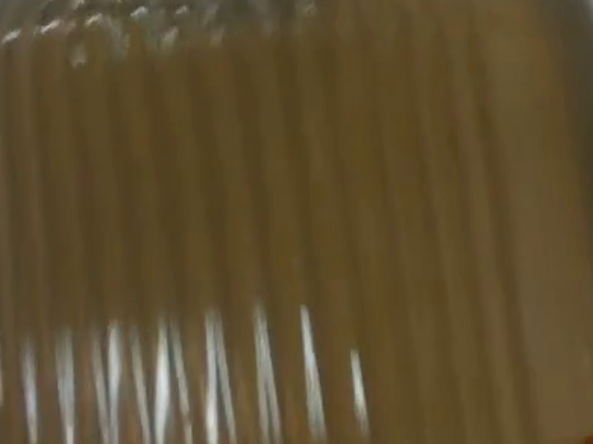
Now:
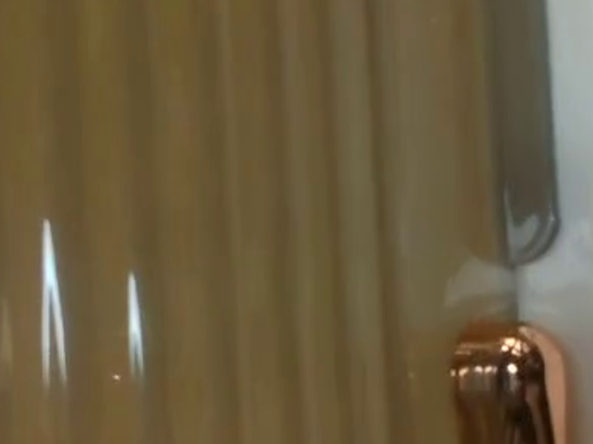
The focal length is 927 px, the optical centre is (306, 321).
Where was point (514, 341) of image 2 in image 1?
out of view
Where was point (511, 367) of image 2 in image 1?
out of view
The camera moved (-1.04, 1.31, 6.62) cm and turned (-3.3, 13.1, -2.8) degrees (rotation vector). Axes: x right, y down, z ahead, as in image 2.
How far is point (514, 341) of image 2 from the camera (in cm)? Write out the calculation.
Match in image 1: out of view, so can't triangulate
Depth ≈ 12.1 cm
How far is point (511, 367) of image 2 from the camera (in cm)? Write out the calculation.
Match in image 1: out of view, so can't triangulate
Depth ≈ 12.0 cm
